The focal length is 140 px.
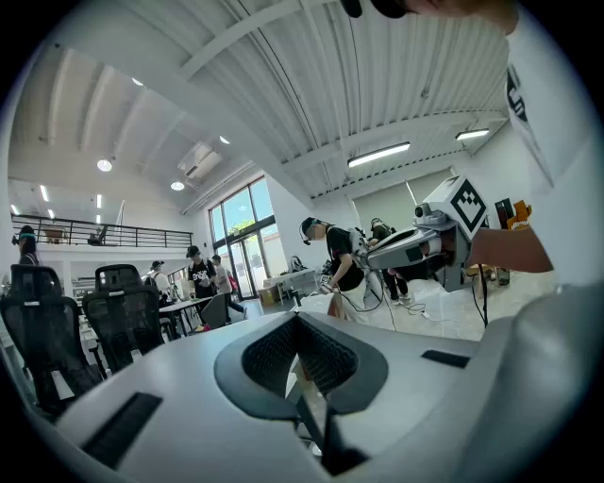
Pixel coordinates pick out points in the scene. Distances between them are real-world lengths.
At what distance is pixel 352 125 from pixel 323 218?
2.495 meters

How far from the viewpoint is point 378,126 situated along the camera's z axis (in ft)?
5.649

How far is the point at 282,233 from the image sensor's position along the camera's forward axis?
427.4 centimetres

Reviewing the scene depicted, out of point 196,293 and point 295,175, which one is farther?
point 295,175

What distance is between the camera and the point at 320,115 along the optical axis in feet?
4.748

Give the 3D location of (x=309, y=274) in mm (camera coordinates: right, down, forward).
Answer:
(248, 843, 3688)

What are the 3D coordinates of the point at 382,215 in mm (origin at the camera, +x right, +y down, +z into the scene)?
(2305, -742, 3584)

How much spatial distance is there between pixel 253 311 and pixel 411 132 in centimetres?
501.7

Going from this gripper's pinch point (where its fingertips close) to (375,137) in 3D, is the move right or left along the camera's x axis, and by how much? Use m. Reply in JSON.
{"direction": "right", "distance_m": 1.186}

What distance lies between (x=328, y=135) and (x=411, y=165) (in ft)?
10.486

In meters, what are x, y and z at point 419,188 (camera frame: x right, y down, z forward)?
(3.472, -1.570, 3.253)

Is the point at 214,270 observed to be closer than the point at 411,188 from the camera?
Yes

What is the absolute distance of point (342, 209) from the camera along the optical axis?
3.791 meters

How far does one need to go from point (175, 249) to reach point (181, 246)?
49.3 cm

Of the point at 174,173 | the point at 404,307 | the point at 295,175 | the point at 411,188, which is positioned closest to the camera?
the point at 404,307

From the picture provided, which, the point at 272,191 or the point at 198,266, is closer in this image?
the point at 198,266

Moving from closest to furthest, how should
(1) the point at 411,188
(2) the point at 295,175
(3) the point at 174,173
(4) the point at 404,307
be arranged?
1. (4) the point at 404,307
2. (2) the point at 295,175
3. (1) the point at 411,188
4. (3) the point at 174,173

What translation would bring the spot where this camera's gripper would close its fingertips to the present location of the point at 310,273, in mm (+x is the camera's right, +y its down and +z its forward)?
(288, 757, 3544)

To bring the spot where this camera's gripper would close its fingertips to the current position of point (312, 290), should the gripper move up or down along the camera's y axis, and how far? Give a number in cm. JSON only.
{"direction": "down", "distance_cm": 122.6}

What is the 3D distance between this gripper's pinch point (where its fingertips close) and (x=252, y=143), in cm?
196.6

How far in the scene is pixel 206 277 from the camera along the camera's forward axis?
6.497 ft

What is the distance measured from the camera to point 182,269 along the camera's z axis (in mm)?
5752

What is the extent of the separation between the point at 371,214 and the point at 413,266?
13.131 feet

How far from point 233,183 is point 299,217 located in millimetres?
3116

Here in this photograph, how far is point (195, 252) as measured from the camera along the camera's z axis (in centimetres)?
202.6

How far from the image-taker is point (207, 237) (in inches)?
219.55

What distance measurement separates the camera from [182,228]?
17.882 ft
